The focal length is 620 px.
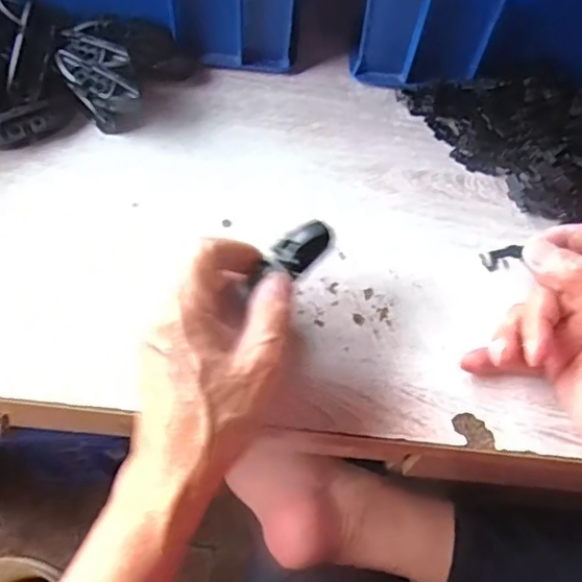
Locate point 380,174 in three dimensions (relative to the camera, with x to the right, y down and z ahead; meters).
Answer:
(0.066, -0.086, 0.455)

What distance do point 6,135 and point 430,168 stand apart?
305 mm

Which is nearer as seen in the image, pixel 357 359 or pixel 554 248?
pixel 554 248

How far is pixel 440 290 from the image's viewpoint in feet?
1.354

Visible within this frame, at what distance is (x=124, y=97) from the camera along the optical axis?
0.429 m

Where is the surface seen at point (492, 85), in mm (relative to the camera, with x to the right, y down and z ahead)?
(153, -156, 467)

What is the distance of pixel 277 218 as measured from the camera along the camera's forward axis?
0.435 metres

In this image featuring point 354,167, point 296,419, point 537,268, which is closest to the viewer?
point 537,268

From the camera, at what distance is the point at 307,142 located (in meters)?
0.465

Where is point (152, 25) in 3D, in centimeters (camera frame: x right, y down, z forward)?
(-10.4, -19.9, 46.4)

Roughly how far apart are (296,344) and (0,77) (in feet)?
0.921

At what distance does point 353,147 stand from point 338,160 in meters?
0.017

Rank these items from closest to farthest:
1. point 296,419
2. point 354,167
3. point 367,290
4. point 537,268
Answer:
1. point 537,268
2. point 296,419
3. point 367,290
4. point 354,167

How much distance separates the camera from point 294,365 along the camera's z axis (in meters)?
0.380

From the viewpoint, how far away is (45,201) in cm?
43.3

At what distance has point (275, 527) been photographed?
51.3 cm

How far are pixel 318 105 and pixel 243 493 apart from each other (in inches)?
13.76

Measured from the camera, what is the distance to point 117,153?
45.0cm

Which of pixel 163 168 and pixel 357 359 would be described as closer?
pixel 357 359

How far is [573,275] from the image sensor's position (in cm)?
30.6

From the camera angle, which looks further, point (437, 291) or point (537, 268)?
point (437, 291)

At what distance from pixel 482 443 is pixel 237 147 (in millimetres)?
268

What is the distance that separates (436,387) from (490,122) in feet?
0.676
